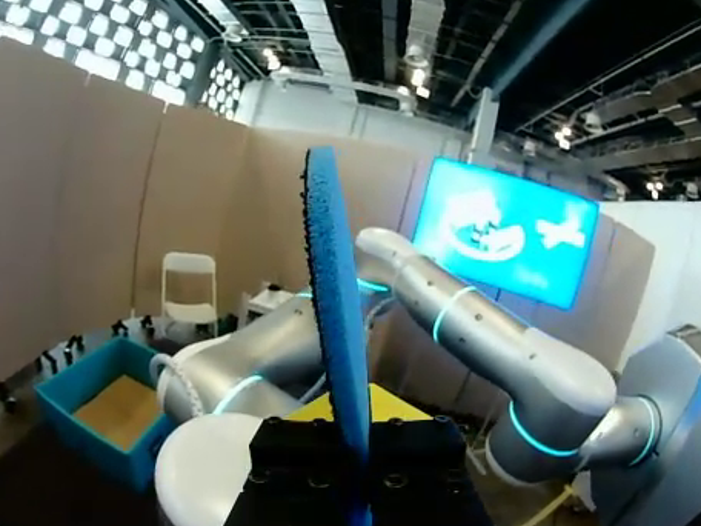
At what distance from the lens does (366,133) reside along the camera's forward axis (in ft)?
22.895

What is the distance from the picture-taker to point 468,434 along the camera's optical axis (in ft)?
6.882

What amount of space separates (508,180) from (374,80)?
606.2 centimetres

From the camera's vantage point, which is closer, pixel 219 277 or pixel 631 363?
pixel 631 363

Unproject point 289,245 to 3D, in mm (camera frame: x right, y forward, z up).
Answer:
(-473, 2502, 137)

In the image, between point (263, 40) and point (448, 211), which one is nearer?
point (448, 211)

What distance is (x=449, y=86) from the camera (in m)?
6.404

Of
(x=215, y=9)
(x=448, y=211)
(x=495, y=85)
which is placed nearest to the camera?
(x=448, y=211)

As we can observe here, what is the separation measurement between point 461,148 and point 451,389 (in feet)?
19.333

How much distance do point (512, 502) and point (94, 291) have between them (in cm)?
312.6

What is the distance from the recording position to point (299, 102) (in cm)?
696.1

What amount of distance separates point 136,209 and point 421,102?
21.620ft

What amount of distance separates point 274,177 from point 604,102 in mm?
5924

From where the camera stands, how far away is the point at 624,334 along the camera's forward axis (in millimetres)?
2018

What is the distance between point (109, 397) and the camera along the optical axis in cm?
66.9

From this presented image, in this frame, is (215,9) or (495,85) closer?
(215,9)

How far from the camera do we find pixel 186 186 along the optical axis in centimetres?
229.5

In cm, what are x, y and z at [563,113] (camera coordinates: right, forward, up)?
(446.5, 524.3, 317.2)

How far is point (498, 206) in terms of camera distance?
1695mm

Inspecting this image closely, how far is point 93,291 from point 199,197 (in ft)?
3.724

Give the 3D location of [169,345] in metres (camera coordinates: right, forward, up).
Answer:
(-0.701, 1.094, -0.318)

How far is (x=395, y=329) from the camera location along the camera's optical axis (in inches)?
91.42

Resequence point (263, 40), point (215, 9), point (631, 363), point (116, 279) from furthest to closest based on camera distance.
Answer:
1. point (263, 40)
2. point (215, 9)
3. point (116, 279)
4. point (631, 363)
